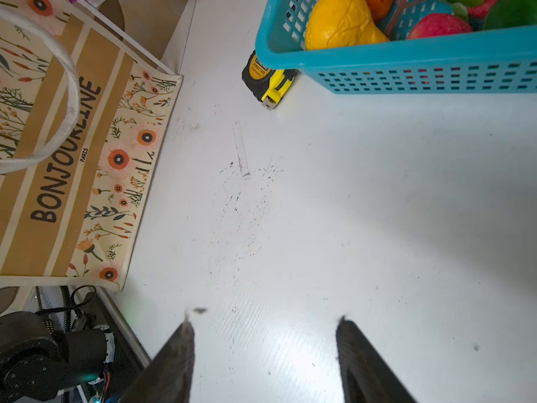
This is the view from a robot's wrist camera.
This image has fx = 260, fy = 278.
Find how much the yellow fruit seen at 340,19 is above or below the end effector axis, per the wrist camera. Tell me briefly. Jog 106 mm up.
At what distance from the camera does the yellow fruit seen at 340,19 appear? Tell me briefly. I'd estimate 229 mm.
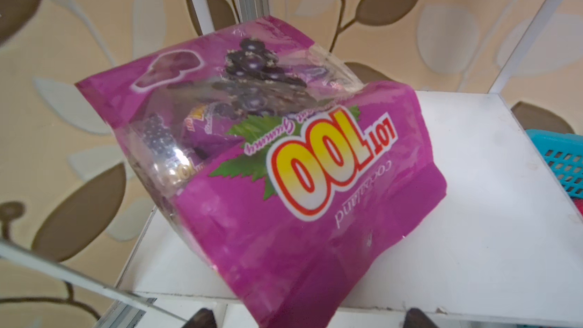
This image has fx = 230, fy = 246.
Find how much the purple snack pouch seen at 303,182 is above or below the end effector axis, per the wrist camera. Tell me briefly. Jog 49 mm up.
At what distance from the camera does the purple snack pouch seen at 303,182 appear? Tell me briefly. I'd estimate 90 mm.
